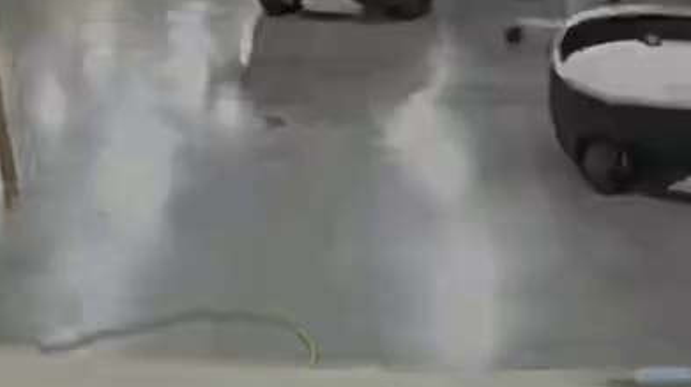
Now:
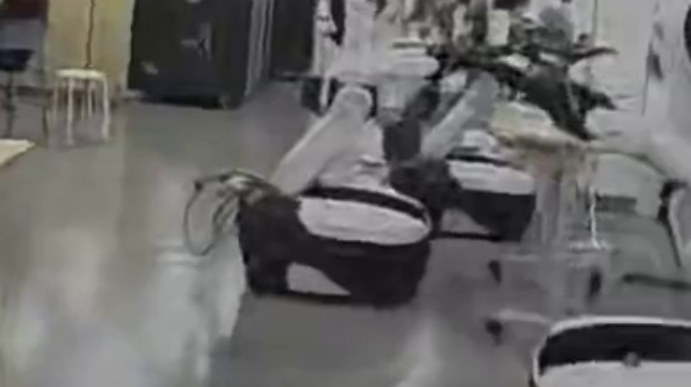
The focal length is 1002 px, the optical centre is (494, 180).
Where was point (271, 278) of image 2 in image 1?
out of view
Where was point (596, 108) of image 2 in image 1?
out of view
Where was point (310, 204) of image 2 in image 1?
out of view
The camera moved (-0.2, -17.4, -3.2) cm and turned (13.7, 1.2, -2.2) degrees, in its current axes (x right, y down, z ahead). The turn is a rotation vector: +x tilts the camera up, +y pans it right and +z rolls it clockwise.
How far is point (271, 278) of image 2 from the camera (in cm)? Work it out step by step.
Same point in image 1: out of view, so can't triangulate
Depth by eye ≈ 358.3 cm
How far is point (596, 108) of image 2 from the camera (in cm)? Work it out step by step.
Same point in image 1: out of view, so can't triangulate
Depth by eye ≈ 209.1 cm
